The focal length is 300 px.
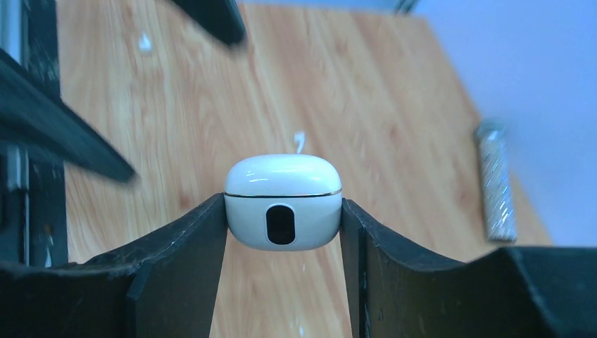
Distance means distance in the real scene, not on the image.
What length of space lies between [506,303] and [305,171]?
0.095 m

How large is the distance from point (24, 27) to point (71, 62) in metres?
0.078

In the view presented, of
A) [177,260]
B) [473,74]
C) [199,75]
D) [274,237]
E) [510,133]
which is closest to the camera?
[177,260]

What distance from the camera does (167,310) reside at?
7.6 cm

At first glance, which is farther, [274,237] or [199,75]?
[199,75]

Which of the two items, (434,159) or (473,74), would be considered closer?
(434,159)

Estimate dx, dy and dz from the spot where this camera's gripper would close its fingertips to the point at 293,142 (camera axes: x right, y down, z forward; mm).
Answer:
(3, -53, 287)

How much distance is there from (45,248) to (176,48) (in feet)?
0.985

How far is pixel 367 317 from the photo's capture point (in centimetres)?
8.7

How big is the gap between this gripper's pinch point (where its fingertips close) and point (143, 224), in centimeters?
24.5

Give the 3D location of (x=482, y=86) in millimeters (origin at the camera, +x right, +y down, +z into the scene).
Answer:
(377, -163, 604)

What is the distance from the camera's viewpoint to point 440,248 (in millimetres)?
444

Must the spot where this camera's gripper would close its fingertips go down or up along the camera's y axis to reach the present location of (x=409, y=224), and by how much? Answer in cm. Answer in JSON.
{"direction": "down", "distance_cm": 6.7}

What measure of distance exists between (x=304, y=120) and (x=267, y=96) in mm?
65

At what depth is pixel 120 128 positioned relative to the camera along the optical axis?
364 millimetres

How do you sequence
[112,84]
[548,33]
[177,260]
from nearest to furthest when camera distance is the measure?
[177,260] < [112,84] < [548,33]

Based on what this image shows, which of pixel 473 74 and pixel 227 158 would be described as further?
pixel 473 74

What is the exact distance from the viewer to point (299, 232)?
0.130 meters

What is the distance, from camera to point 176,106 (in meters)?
0.400

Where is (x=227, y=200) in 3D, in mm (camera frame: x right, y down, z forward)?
(-30, 14, 132)

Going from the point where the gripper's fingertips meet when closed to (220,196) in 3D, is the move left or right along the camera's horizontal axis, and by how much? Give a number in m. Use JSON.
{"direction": "left", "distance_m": 0.029}

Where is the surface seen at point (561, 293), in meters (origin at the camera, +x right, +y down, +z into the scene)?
(0.028, 0.013, 0.032)

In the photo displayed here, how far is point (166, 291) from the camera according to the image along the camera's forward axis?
7.6 centimetres

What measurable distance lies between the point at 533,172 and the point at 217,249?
625mm

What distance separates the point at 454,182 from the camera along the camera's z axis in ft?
1.675

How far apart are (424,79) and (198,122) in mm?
452

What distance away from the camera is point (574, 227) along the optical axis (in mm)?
500
